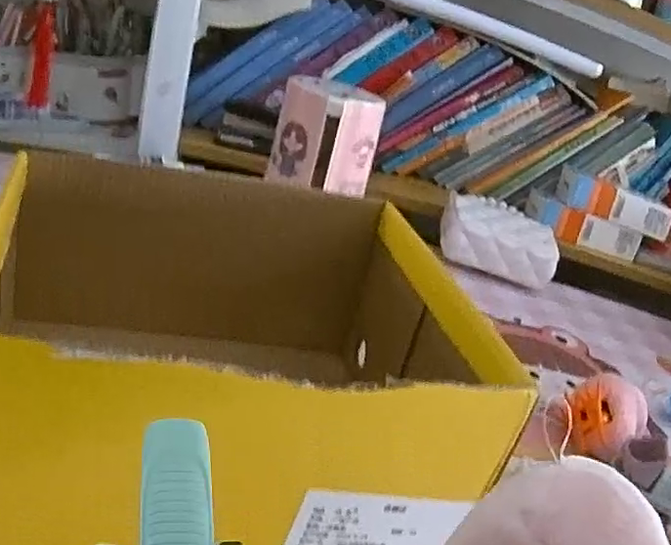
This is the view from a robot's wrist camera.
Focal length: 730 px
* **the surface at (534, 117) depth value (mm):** 846
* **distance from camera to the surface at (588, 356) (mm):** 655
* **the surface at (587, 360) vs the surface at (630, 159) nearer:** surface at (587, 360)
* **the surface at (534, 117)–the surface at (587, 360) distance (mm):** 328
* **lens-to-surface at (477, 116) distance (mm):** 840
